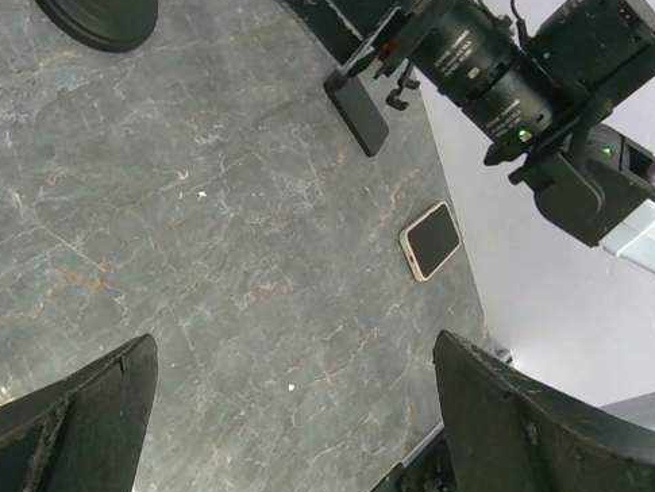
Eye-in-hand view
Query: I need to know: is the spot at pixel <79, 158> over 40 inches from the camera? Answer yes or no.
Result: no
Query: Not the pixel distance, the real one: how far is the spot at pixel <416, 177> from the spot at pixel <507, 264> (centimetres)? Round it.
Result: 23 centimetres
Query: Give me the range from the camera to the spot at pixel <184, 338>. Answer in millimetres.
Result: 431 millimetres
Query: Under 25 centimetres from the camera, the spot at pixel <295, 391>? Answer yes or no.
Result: no
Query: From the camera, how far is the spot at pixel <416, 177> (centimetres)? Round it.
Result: 80 centimetres
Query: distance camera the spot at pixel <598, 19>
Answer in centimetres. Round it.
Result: 33 centimetres
